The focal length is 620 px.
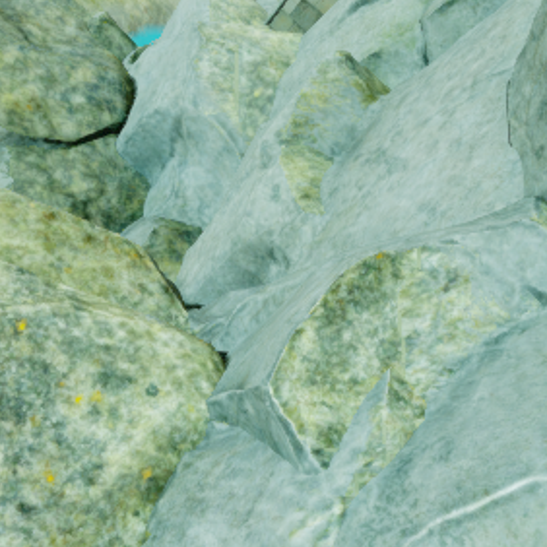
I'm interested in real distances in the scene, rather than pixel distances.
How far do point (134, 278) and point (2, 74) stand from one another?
4724 mm

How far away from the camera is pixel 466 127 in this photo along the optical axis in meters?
4.16

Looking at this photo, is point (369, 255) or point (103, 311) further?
point (103, 311)

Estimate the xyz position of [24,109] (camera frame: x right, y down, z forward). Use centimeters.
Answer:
(-297, -202, 827)

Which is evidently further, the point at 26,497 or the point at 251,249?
the point at 251,249

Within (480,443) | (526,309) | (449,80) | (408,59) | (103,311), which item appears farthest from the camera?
(408,59)

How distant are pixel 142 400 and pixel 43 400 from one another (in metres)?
0.45

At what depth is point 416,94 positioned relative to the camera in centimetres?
515

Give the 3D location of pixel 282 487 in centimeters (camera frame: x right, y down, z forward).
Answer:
(5, 89, 260)

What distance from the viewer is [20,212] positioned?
4693 millimetres

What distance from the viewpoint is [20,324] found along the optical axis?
3187mm

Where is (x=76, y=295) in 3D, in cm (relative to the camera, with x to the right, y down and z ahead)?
(-99, 12, 345)

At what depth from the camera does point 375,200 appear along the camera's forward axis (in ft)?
15.1

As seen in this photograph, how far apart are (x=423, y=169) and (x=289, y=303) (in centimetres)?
161

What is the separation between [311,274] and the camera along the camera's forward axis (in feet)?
11.5

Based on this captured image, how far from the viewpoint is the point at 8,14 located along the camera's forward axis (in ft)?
30.2

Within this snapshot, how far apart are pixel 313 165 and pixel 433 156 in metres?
1.64

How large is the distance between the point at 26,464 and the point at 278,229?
2.99 meters

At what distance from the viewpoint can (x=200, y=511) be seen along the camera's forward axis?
2875 mm

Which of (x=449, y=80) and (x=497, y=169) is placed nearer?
(x=497, y=169)

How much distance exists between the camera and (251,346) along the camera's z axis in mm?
3426

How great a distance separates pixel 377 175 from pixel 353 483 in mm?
2886

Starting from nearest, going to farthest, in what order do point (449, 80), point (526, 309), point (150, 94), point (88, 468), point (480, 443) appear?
1. point (480, 443)
2. point (526, 309)
3. point (88, 468)
4. point (449, 80)
5. point (150, 94)
